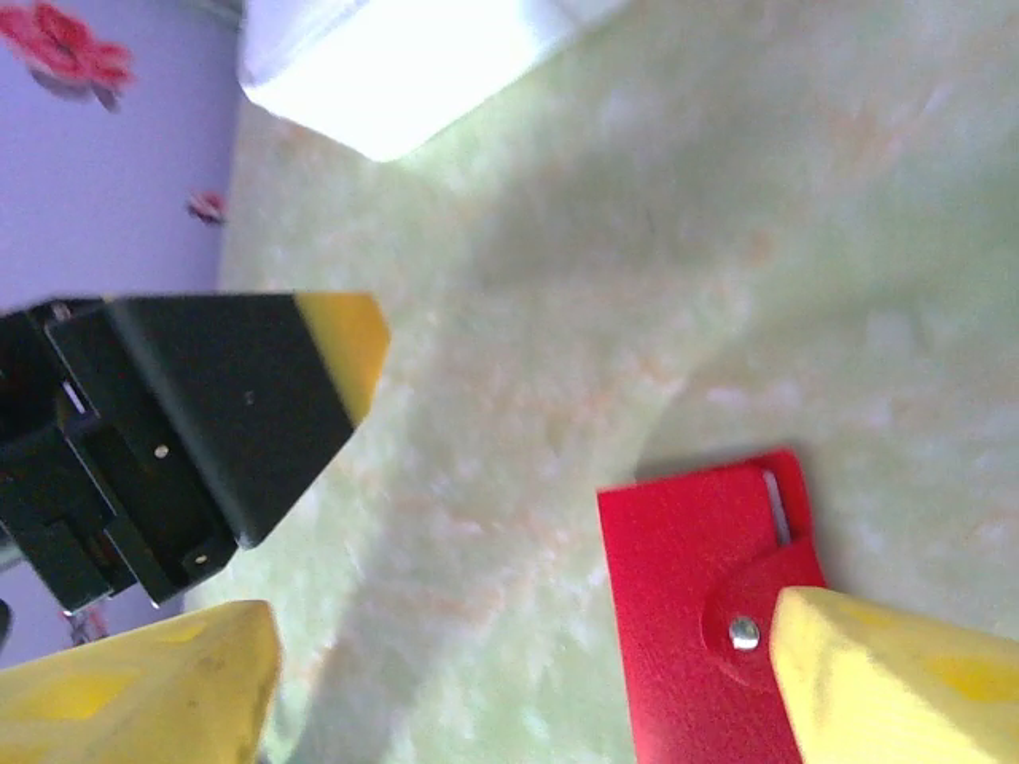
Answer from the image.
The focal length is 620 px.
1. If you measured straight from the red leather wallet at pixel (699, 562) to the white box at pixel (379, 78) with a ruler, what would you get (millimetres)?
295 millimeters
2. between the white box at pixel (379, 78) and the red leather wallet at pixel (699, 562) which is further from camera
the white box
